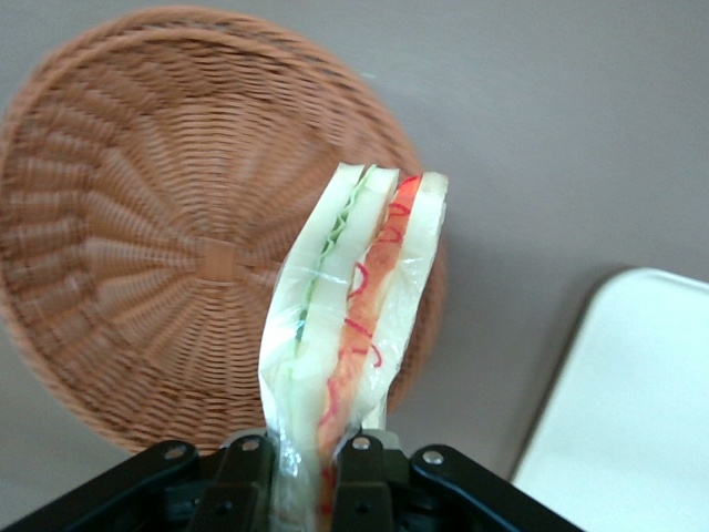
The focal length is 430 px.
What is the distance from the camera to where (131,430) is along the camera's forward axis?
30.1cm

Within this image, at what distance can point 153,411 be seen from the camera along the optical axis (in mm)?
313

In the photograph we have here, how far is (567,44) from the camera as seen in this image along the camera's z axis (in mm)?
263

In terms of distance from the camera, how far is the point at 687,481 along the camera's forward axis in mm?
319

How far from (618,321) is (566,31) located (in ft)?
0.63

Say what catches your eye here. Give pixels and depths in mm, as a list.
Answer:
- tray (633, 421): 312 mm
- sandwich (351, 323): 135 mm
- basket (144, 254): 307 mm

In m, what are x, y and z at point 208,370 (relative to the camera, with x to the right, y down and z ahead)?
(-0.112, 0.075, 0.323)

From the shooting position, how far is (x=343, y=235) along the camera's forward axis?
15.7 cm

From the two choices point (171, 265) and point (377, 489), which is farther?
point (171, 265)

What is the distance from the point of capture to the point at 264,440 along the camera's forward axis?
0.383ft

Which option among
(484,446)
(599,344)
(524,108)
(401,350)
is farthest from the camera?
(484,446)

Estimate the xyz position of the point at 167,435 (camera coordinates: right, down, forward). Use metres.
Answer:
(-0.136, 0.117, 0.306)

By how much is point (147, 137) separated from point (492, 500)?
11.65 inches

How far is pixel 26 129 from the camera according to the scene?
0.834 ft

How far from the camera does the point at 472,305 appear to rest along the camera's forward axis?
30.7 cm

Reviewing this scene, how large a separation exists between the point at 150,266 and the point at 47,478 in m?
0.24

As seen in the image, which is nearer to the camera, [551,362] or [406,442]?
[551,362]

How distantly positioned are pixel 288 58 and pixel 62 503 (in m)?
0.21
